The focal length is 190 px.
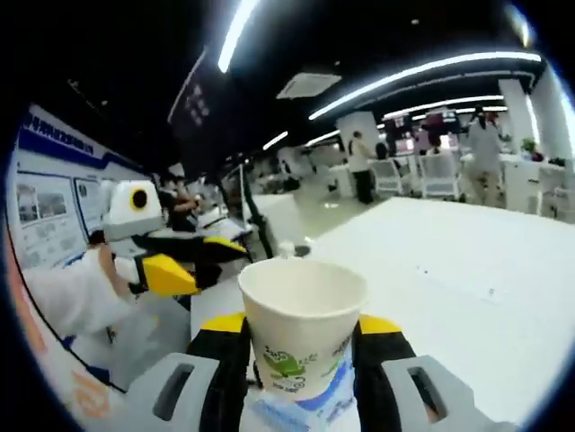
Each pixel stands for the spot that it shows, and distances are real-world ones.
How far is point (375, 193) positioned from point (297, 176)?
219.5 cm

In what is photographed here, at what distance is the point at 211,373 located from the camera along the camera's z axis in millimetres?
44

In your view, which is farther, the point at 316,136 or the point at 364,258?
the point at 316,136

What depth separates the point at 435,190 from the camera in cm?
193.2

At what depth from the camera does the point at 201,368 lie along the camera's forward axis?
0.147 feet

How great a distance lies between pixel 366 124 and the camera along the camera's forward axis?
143.86 inches

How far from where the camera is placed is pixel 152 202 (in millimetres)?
176

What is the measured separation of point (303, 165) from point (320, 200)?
106.4 cm

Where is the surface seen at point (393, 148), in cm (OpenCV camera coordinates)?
(182.7, -142.5, 303.7)

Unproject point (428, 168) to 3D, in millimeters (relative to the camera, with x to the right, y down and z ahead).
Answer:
(1669, -701, 1924)

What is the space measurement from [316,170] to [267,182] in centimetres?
130.9

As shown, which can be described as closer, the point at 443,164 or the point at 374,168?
the point at 443,164

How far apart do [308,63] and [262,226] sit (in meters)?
2.718

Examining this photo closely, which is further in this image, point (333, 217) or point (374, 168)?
point (333, 217)

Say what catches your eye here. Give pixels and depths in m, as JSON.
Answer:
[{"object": "paper cup", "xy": [301, 324], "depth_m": 0.065}]

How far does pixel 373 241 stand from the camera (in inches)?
25.50

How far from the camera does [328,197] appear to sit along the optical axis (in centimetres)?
446.5

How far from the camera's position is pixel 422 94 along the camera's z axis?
9.647ft
